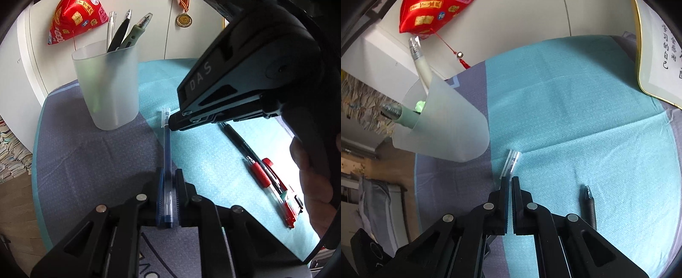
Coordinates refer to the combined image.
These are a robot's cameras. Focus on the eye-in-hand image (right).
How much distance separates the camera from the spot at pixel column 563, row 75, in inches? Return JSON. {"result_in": 5.6}
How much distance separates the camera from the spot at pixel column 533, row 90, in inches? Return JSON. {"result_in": 6.0}
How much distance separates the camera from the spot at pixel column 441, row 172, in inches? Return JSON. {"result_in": 6.8}
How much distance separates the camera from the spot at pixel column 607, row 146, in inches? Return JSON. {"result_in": 4.2}
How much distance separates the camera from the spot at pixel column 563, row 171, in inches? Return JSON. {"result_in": 4.6}
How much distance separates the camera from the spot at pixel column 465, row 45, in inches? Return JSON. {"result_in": 12.7}
